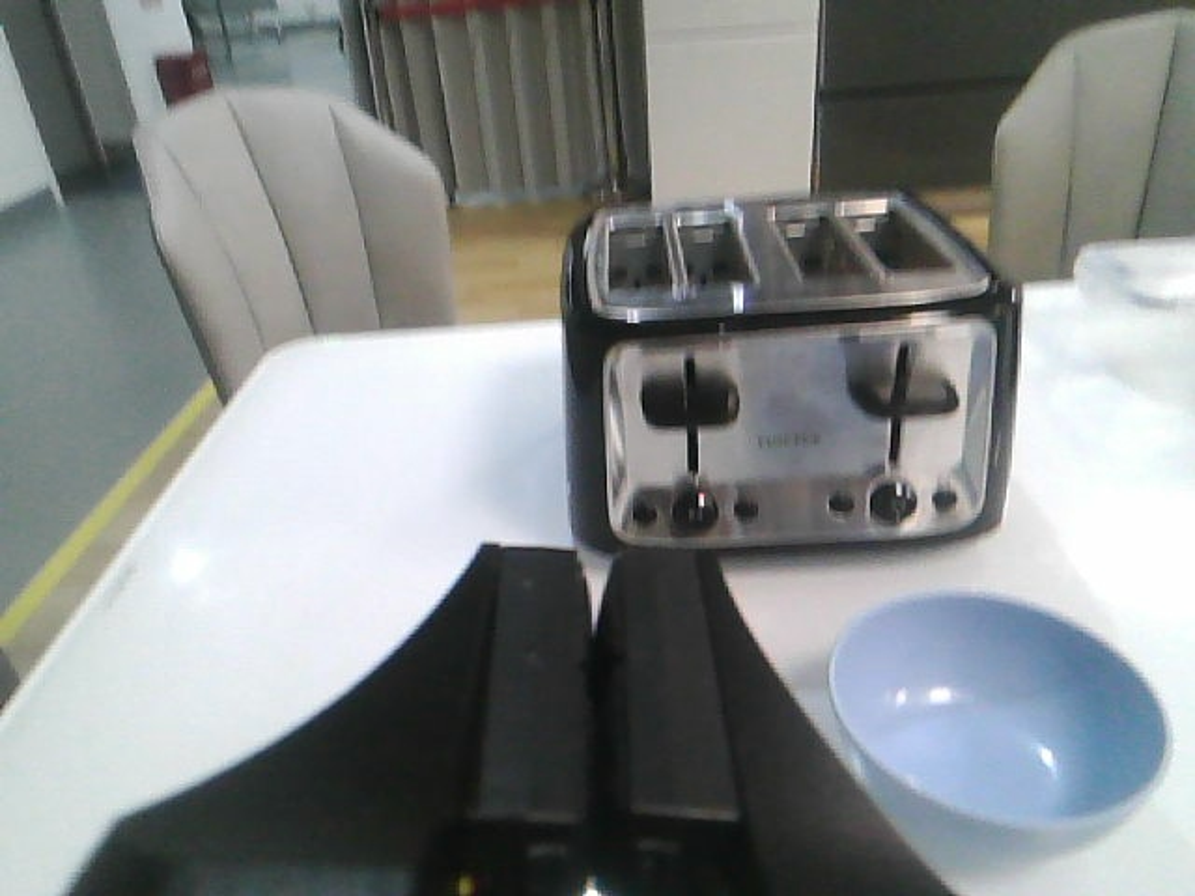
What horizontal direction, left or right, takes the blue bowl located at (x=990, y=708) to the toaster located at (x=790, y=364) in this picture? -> left
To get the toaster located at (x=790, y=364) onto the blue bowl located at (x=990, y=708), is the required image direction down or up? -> down
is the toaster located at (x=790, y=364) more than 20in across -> no
